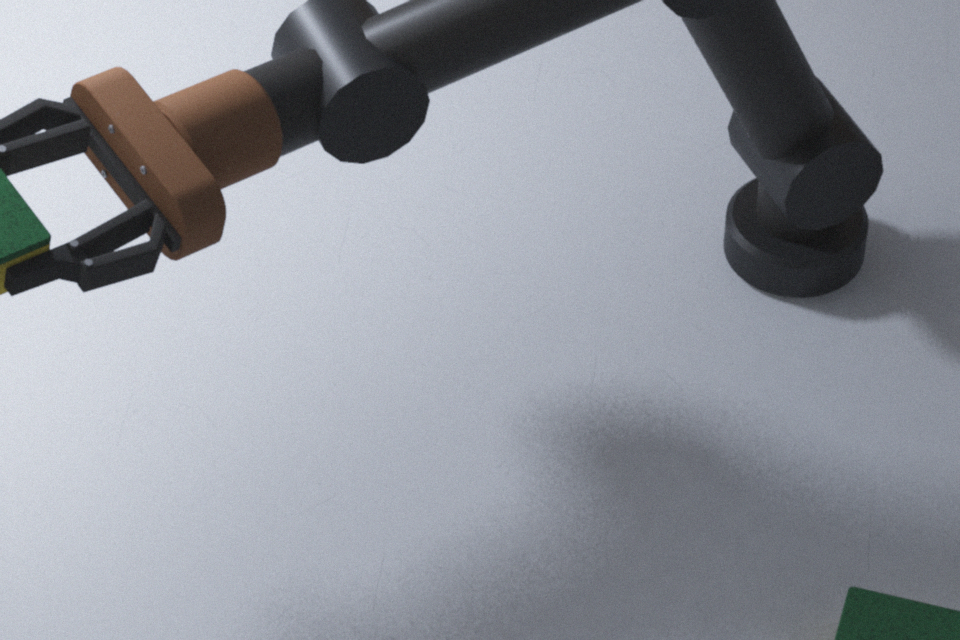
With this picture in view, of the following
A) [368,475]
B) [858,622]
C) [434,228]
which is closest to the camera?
[858,622]

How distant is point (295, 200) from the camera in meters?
1.897

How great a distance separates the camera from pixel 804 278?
1.811 m

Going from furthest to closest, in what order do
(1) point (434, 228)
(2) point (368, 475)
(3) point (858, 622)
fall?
(1) point (434, 228) → (2) point (368, 475) → (3) point (858, 622)

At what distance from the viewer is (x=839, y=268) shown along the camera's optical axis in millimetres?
1815

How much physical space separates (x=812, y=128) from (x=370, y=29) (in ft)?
0.968

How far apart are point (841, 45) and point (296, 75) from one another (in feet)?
1.759

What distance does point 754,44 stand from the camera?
5.464 ft

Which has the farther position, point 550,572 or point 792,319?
point 792,319

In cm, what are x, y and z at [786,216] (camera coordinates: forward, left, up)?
(177.0, -19.6, 6.6)

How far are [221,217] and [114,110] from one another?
88 mm

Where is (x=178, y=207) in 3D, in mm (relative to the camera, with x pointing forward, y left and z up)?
(1556, 170, 63)

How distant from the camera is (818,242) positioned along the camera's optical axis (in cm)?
181.6

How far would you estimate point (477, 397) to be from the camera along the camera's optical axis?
5.797ft

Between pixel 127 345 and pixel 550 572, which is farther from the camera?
pixel 127 345

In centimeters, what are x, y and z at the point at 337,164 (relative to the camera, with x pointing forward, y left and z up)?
(192.2, 9.9, 10.8)

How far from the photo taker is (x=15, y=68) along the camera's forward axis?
1.995m

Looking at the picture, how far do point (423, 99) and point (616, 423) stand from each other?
250 mm

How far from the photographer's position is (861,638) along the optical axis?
1586 millimetres

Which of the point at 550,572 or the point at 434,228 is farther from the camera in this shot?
the point at 434,228

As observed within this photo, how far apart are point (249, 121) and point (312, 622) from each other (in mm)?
299

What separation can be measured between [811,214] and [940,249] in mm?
130

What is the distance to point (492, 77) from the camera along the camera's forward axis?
1.987 m
